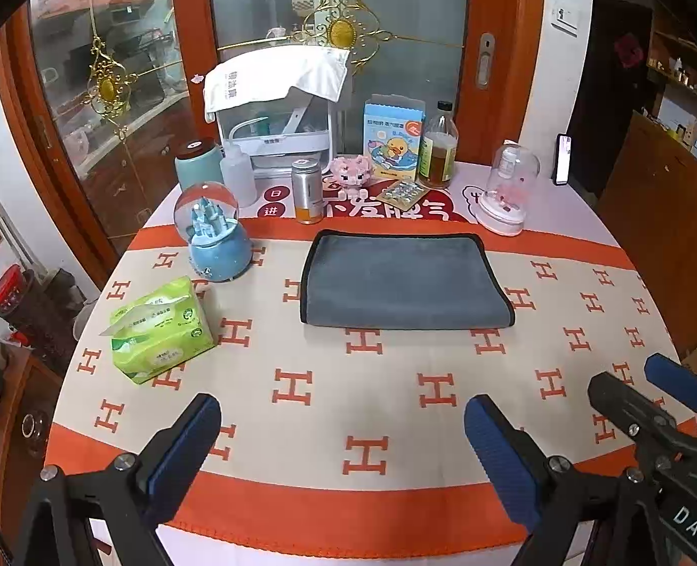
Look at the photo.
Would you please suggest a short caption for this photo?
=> Robot grippers over a decorated tabletop
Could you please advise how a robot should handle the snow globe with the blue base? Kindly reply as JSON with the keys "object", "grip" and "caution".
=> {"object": "snow globe", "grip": "hold gently but securely around the blue base", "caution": "move slowly and avoid knocking the clear dome"}
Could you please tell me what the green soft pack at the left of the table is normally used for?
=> It holds paper tissues, which are used for wiping hands, faces or small spills.
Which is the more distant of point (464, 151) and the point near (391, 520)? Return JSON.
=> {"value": "point (464, 151)"}
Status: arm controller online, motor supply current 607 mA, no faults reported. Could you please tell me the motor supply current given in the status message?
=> 607 mA
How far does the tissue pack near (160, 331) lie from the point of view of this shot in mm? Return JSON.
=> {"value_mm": 325}
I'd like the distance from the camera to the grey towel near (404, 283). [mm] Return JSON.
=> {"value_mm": 440}
